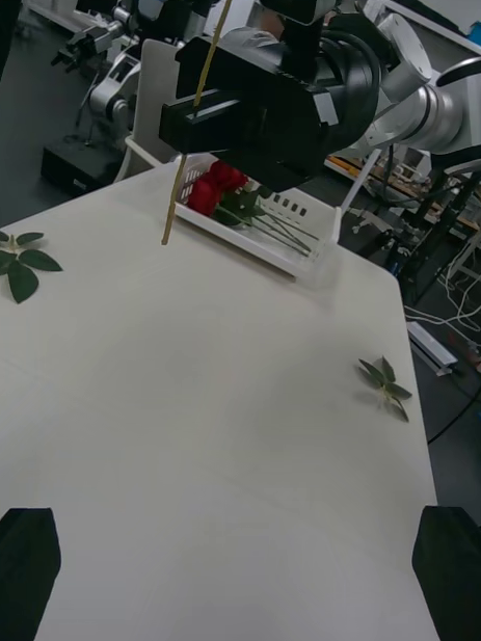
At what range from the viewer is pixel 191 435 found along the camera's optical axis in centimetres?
45.8

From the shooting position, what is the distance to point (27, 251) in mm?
577

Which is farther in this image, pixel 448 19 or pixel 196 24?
pixel 448 19

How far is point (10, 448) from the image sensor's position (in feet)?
1.200

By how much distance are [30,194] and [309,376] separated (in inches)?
83.80

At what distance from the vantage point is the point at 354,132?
29.8 cm

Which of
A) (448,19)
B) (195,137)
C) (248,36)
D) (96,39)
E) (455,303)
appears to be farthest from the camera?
(448,19)

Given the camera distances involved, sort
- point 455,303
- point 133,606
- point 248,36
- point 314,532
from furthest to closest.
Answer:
point 455,303
point 314,532
point 133,606
point 248,36

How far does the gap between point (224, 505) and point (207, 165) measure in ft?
2.678

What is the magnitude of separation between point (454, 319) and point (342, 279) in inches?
108.26

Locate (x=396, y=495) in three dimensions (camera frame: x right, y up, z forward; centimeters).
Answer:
(19.6, -22.0, 51.2)

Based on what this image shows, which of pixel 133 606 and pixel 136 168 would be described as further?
pixel 136 168

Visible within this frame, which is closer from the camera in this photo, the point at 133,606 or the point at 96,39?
the point at 133,606

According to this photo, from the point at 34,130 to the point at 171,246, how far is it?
2.752 metres

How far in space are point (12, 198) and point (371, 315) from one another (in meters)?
1.987

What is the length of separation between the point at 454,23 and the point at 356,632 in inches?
227.91

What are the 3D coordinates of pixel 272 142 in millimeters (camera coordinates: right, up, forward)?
(20, 111, 252)

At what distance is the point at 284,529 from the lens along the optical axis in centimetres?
41.4

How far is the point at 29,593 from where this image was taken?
0.087 m

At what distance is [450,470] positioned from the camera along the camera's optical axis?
1885 mm

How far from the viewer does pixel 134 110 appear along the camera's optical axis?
220.5 cm

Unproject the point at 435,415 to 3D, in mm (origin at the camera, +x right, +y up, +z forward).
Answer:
(1041, -505, 2167)

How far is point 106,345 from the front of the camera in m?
0.510
